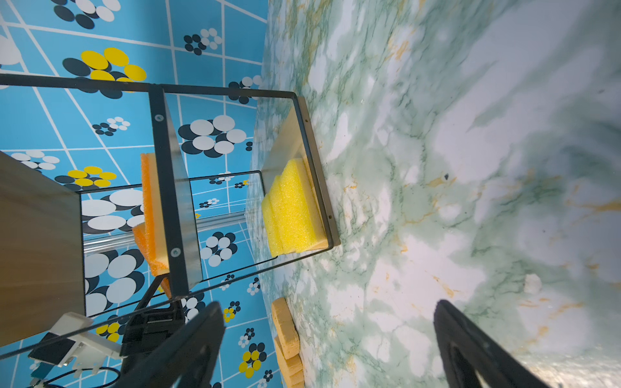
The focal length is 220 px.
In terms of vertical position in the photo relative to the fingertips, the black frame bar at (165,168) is further up.
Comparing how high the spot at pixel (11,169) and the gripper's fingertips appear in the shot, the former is higher.
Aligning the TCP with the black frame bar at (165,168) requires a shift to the left.
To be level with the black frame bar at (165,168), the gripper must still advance 0.14 m.
